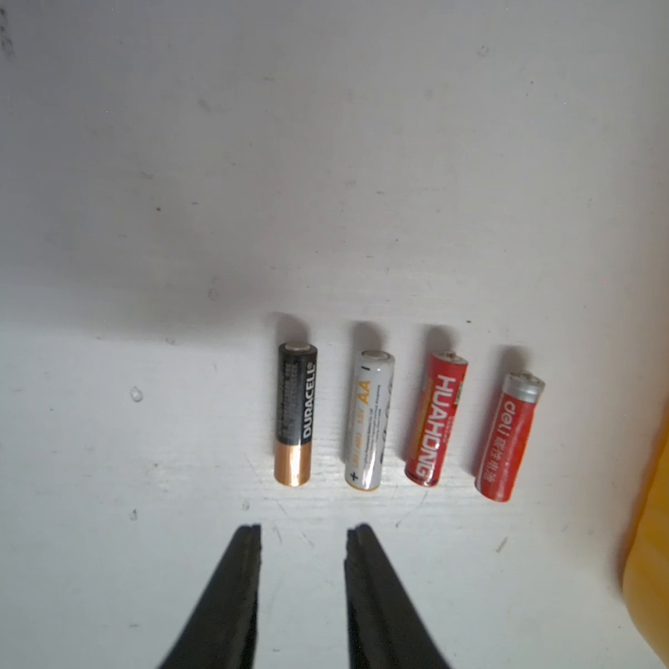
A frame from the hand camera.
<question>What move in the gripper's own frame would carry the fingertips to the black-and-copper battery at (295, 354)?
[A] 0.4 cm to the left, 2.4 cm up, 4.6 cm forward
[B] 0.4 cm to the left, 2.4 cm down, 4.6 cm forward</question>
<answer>[A] 0.4 cm to the left, 2.4 cm up, 4.6 cm forward</answer>
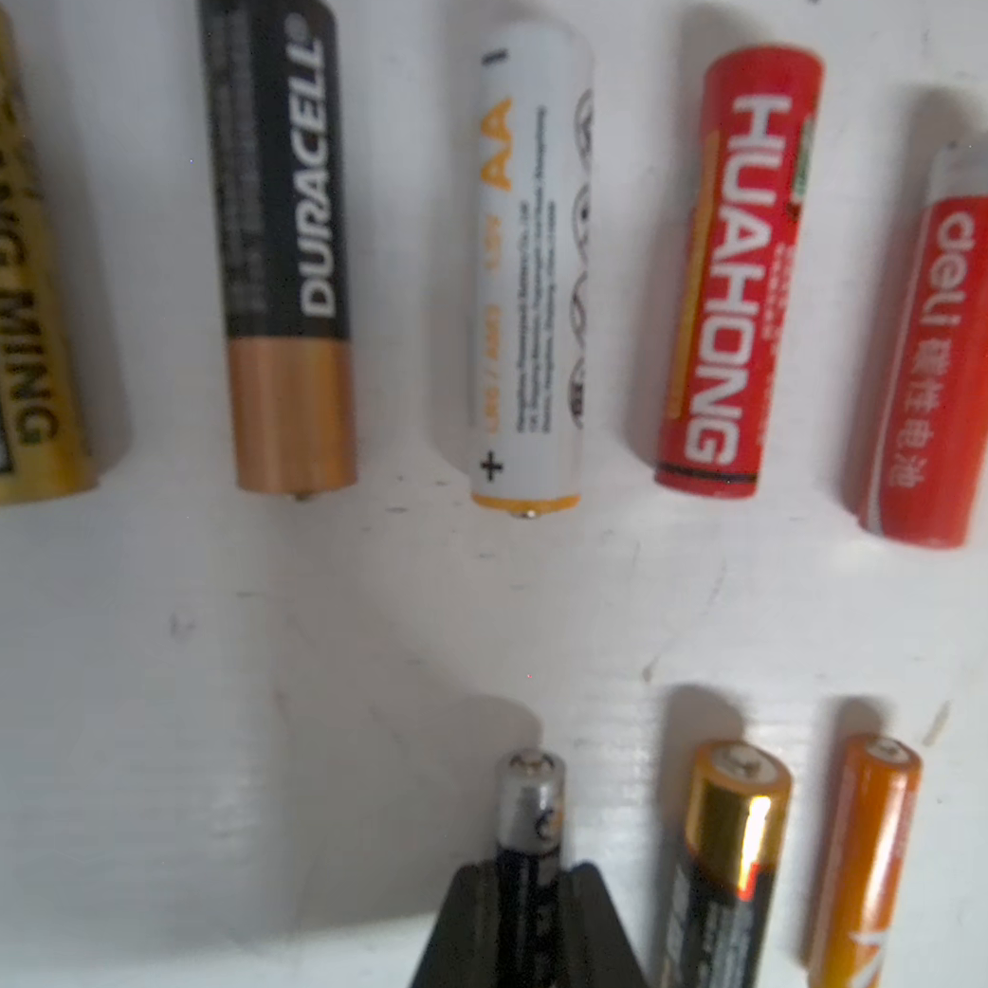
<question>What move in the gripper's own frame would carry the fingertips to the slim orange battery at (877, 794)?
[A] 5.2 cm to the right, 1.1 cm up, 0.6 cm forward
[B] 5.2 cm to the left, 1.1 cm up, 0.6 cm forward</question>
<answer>[A] 5.2 cm to the right, 1.1 cm up, 0.6 cm forward</answer>
